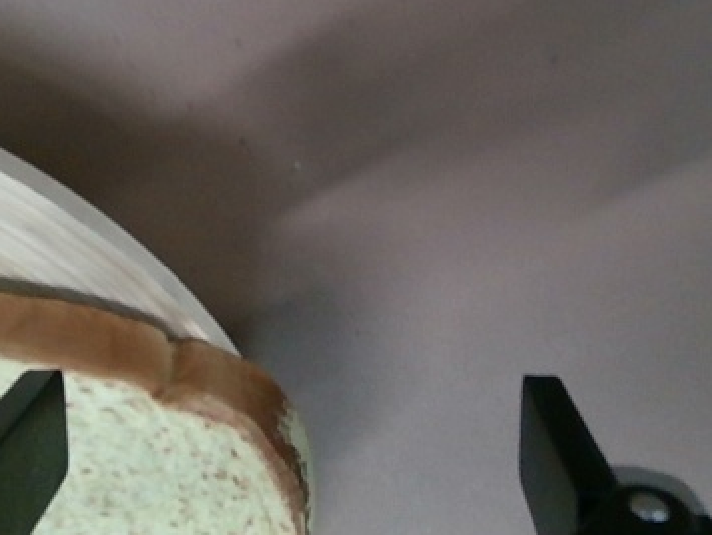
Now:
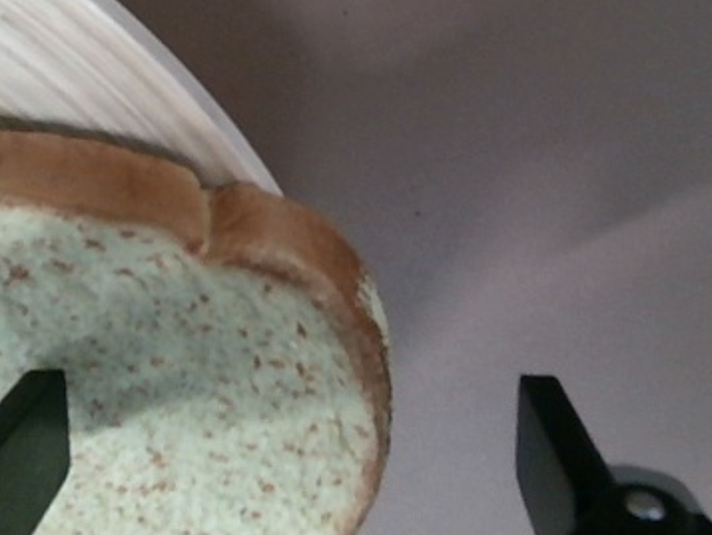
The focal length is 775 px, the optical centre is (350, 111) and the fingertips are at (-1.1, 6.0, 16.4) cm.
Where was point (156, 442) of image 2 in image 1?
[135, 528]
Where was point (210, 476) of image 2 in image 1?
out of view
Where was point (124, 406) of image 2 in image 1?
[110, 501]
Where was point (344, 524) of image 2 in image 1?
out of view
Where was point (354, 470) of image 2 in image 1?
out of view
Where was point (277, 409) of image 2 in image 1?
[222, 508]
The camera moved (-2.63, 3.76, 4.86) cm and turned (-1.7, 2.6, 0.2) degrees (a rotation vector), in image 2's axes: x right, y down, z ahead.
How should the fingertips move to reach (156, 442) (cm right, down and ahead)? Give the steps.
Match in image 1: (135, 528)
Lens distortion: small
With the camera's turn undone = (135, 528) rotated by (1.7, -2.6, -0.2) degrees = (102, 505)
Shift in y = 505 - 442 = 63 px
Pixels from centre = 505 - 111 = 394 px
Depth = (focal length * move down - pixels from centre * move ahead) / shift = (775 * 3.76 - 394 * 4.86) / 63 = (2914 - 1914.84) / 63 = 999.16 / 63 = 15.9 cm
Right of the camera = (x - centre x) * depth / focal length = (156 - 350) * 15.9 / 775 = -4.0 cm
Down from the camera = (y - centre y) * depth / focal length = (442 - 111) * 15.9 / 775 = 6.8 cm
Offset = (right, down, depth) - fingertips = (-4.0, 6.8, 15.9) - (-1.1, 6.0, 16.4) = (-2.9, 0.8, -0.5) cm
Would the fingertips close on that exact spot? maybe
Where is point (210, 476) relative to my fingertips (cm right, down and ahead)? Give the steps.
Match in image 1: out of view, so can't triangulate
Estimated depth ≈ 15.4 cm
Right of the camera = (x - centre x) * depth / focal length = (210 - 350) * 15.4 / 775 = -2.8 cm
Down from the camera = (y - centre y) * depth / focal length = (476 - 111) * 15.4 / 775 = 7.3 cm
Offset = (right, down, depth) - fingertips = (-2.8, 7.3, 15.4) - (-1.1, 6.0, 16.4) = (-1.7, 1.3, -1.0) cm
Would the fingertips close on that exact spot? maybe
